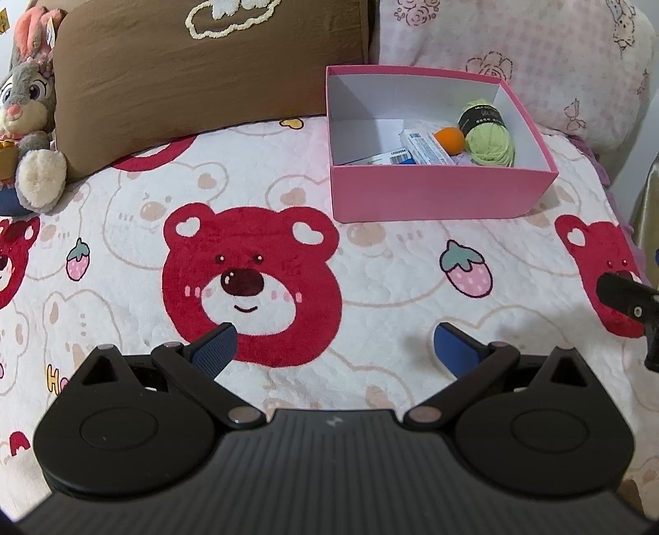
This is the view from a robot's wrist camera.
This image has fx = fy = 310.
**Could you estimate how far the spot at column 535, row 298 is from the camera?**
339 mm

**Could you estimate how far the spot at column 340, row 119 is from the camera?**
481 mm

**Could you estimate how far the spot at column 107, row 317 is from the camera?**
338 mm

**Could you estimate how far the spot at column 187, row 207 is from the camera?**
417 mm

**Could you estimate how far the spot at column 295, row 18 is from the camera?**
340 mm

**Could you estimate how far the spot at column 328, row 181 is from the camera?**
429 mm

